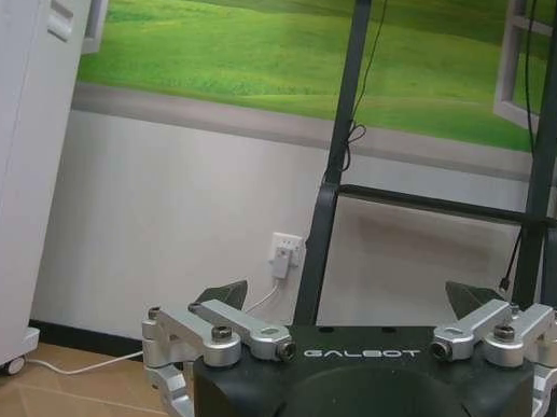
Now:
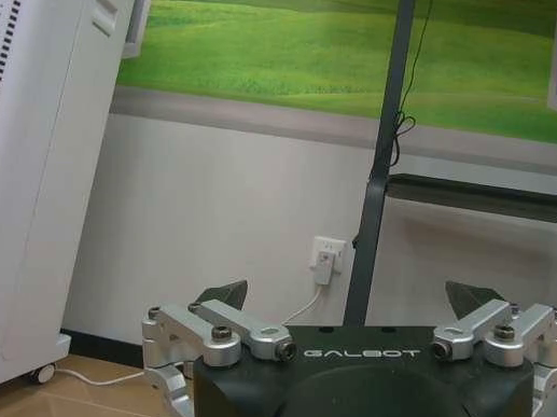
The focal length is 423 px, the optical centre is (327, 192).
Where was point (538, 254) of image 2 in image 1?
[478, 249]
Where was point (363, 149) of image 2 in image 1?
[318, 149]
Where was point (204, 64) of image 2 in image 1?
[165, 62]
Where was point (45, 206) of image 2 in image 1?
[8, 212]
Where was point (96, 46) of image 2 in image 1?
[53, 53]
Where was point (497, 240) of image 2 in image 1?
[441, 236]
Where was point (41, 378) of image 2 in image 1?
[11, 370]
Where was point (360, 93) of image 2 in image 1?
[317, 95]
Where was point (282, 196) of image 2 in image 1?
[243, 194]
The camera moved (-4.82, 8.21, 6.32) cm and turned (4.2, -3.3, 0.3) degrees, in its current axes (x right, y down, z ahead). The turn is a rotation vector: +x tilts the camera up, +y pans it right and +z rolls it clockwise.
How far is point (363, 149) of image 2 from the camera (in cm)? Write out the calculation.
Same point in image 1: (318, 149)
Lens distortion: small
Without the rotation = (318, 149) rotated by (-4.2, 3.3, -0.3) degrees = (342, 180)
Disparity in y = 180 - 149 = 31 px
Pixels from centre = 180 - 192 = -12 px
Depth = (focal length × move down - pixels from centre × move ahead) / disparity = (423 × 8.21 - (-12) × 6.32) / 31 = (3472.83 - (-75.84)) / 31 = 3548.67 / 31 = 114.5 cm
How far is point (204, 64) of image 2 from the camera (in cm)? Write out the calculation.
Same point in image 1: (165, 62)
Lens distortion: small
Without the rotation = (165, 62) rotated by (-4.2, 3.3, -0.3) degrees = (195, 98)
Disparity in y = 98 - 64 = 34 px
Pixels from centre = 98 - 192 = -94 px
Depth = (focal length × move down - pixels from centre × move ahead) / disparity = (423 × 8.21 - (-94) × 6.32) / 34 = (3472.83 - (-594.08)) / 34 = 4066.91 / 34 = 119.6 cm
